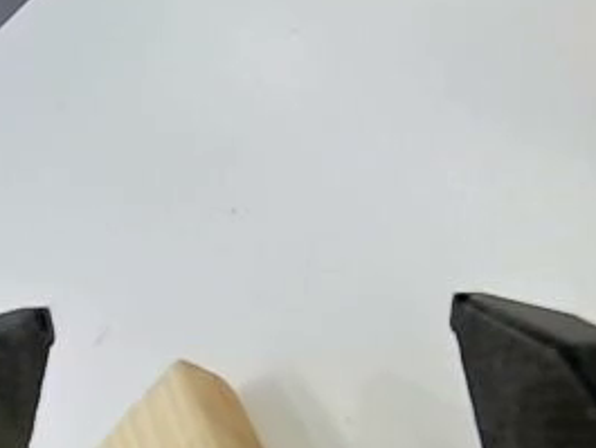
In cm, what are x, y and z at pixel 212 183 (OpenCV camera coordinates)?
(-2.6, -1.2, 20.6)

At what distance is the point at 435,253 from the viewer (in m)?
0.15

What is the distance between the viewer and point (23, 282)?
0.22 meters

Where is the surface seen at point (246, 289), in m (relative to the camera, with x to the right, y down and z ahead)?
(-0.013, 0.017, 0.172)

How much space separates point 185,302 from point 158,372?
2.1cm

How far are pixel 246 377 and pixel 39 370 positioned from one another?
0.07m

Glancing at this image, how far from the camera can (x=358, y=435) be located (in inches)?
5.13

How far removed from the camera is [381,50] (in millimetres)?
206

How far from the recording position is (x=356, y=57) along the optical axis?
20.9cm

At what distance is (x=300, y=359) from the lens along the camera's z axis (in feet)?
0.49

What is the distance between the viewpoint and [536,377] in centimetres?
7.6

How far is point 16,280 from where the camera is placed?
22.6 cm

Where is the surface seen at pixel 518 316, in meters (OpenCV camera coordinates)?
(0.026, 0.011, 0.084)

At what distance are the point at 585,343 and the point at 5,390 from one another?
65 mm

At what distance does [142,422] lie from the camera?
136 millimetres
